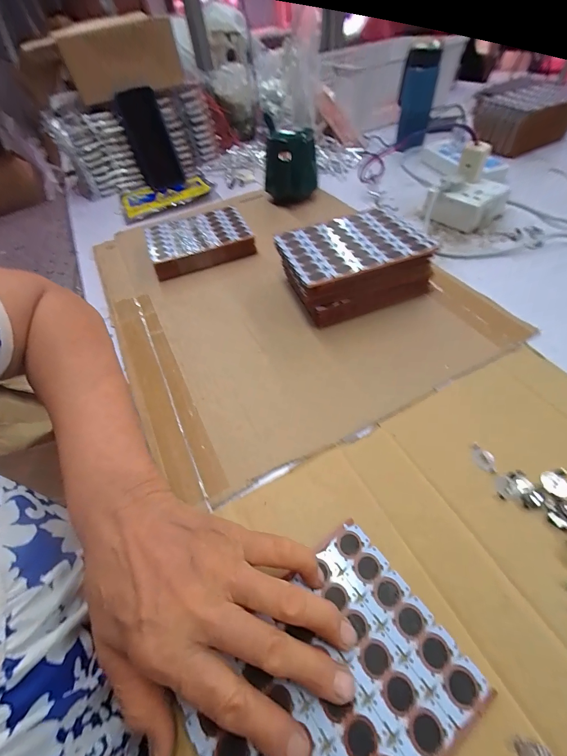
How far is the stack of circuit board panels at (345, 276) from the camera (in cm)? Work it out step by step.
Edges: (291, 288), (435, 243)
True span ≈ 18.6 cm
Span in pixels = √((435 − 291)² + (288 − 243)²) = 151 px
Focal length ≈ 310 px
Depth = focal length × true span / span in pixels = 310 × 18.6 / 151 = 38.2 cm
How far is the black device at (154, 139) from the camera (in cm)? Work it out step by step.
Edges: (130, 89), (167, 189)
True span ≈ 22.6 cm
Span in pixels = √((167 − 130)² + (189 − 89)²) = 107 px
Depth = focal length × true span / span in pixels = 310 × 22.6 / 107 = 65.5 cm
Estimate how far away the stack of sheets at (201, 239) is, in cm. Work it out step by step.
Edges: (149, 255), (248, 227)
True span ≈ 16.1 cm
Span in pixels = √((248 − 149)² + (255 − 227)²) = 103 px
Depth = focal length × true span / span in pixels = 310 × 16.1 / 103 = 48.5 cm
